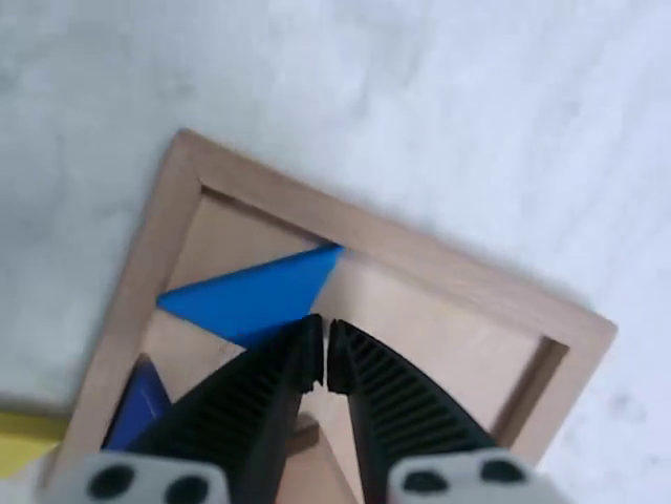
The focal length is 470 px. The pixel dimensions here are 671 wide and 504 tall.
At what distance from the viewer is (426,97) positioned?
0.116 meters

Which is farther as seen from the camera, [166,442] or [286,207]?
[286,207]

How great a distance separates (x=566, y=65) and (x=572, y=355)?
7.6 cm

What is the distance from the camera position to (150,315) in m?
0.122

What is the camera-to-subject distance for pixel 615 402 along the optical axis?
140 millimetres

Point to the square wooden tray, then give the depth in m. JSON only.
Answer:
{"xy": [419, 253], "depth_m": 0.122}

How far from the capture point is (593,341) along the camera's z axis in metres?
0.130

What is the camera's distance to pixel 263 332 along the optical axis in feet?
0.409

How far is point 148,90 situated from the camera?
0.366 ft

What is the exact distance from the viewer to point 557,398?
0.134 meters

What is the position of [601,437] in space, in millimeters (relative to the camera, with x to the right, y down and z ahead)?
(76, 56, 143)

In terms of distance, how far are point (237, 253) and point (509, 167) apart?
0.239ft

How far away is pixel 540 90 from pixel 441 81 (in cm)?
2.5

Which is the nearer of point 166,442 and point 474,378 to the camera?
point 166,442

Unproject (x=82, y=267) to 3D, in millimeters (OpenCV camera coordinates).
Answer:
(-68, 4, 121)

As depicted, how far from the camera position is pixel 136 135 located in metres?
0.114

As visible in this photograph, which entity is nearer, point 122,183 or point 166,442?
point 166,442

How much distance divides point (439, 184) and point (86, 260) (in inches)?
3.62
